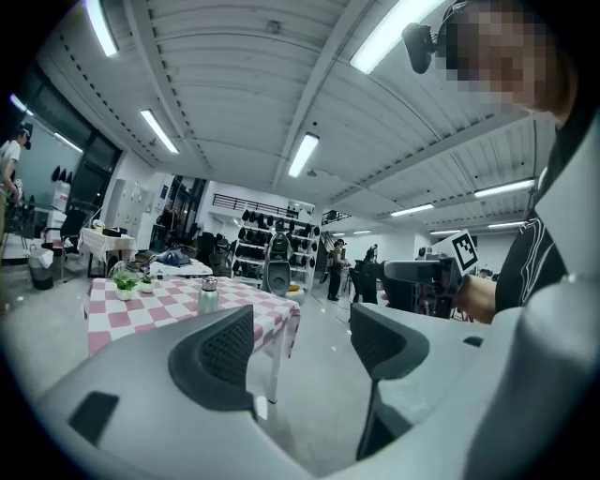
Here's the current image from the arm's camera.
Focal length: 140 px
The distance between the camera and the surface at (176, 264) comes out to 125 cm.
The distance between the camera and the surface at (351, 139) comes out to 186 cm.
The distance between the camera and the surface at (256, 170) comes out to 325 cm.
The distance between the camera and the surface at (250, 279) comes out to 302 cm.
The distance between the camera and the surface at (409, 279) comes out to 16 cm.
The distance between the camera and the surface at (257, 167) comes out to 310 cm.
